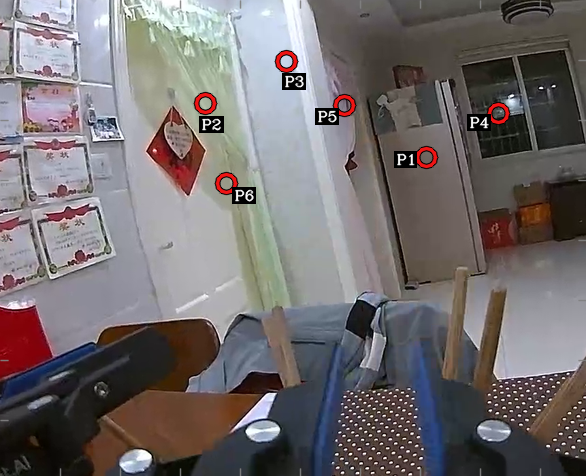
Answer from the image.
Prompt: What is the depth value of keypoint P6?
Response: 2.20 m

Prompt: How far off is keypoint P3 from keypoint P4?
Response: 2.73 m

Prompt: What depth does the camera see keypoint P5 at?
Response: 2.76 m

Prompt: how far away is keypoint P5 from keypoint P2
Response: 1.15 m

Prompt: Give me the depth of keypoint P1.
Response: 3.30 m

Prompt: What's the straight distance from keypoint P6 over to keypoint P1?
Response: 1.84 m

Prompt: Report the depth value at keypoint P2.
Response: 1.93 m

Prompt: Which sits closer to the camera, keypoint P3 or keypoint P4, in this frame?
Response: keypoint P3

